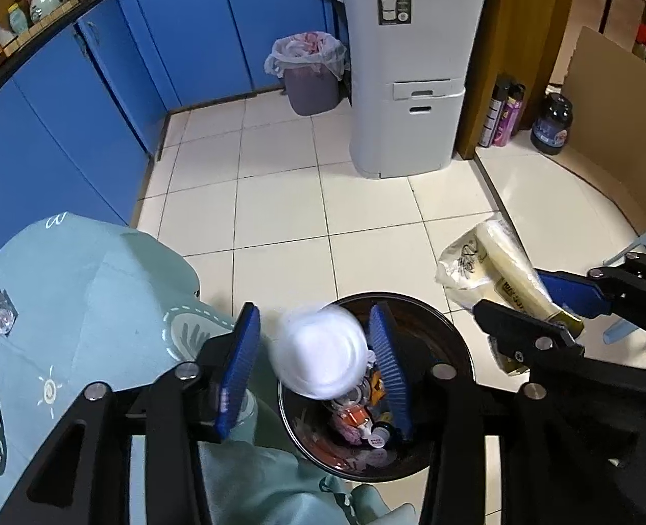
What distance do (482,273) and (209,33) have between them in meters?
1.390

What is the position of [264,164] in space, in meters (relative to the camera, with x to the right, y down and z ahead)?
(-0.217, -0.362, 1.111)

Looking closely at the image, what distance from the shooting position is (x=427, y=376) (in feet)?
0.254

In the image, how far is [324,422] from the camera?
482 millimetres

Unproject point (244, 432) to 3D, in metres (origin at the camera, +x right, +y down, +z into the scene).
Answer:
(-0.085, 0.190, 0.304)

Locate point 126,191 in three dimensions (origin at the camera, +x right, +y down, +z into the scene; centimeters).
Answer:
(-71.8, -24.9, 97.0)

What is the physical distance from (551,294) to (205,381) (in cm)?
14.7

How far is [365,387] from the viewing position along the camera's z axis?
515 mm

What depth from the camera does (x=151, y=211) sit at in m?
1.057

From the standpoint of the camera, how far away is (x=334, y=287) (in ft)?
2.837

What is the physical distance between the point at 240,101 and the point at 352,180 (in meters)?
0.752

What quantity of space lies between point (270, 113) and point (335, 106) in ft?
0.940

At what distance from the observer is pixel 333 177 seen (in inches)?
41.30

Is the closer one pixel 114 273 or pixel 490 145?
pixel 114 273

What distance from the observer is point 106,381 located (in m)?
0.196

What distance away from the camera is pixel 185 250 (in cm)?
96.1

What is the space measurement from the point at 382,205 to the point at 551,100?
80.5 centimetres

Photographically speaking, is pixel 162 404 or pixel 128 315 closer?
pixel 162 404

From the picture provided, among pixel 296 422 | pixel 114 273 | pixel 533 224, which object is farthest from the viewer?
pixel 533 224

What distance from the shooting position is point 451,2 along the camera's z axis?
0.486 meters

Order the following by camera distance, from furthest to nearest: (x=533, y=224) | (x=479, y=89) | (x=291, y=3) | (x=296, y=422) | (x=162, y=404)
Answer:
(x=291, y=3), (x=533, y=224), (x=479, y=89), (x=296, y=422), (x=162, y=404)

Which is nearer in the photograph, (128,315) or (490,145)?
(128,315)

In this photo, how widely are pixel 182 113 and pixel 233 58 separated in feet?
1.361
